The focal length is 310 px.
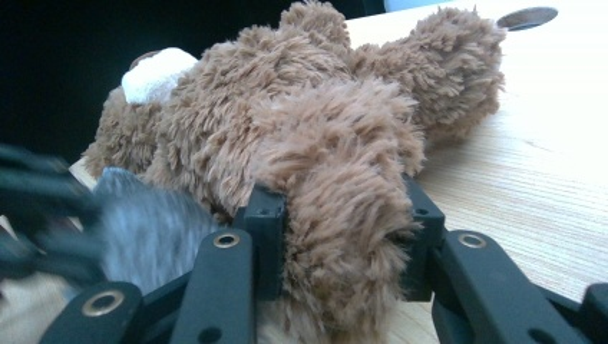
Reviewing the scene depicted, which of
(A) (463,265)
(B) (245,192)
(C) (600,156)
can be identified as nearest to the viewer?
(A) (463,265)

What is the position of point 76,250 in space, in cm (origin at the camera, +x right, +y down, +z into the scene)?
(-9.1, 3.2, 12.4)

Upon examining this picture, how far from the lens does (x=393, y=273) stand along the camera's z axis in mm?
77

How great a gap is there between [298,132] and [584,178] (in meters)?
0.160

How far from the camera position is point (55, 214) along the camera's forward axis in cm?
15.2

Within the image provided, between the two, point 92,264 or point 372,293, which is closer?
point 372,293

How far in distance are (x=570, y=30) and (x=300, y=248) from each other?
0.309m

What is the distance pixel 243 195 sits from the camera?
96mm

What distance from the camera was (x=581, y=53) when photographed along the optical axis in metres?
0.227

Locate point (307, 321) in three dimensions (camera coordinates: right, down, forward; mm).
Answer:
(1, 38, 79)

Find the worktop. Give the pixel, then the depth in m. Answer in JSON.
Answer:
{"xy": [545, 178], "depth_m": 0.167}

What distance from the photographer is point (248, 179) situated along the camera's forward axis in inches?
3.74

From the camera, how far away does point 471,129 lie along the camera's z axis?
0.704ft

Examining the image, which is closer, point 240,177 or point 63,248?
point 240,177

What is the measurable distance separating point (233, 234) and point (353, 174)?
0.034 meters

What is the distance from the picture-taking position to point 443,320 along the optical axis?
66 millimetres

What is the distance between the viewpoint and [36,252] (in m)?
0.121

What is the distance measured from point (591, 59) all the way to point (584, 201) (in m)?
0.134
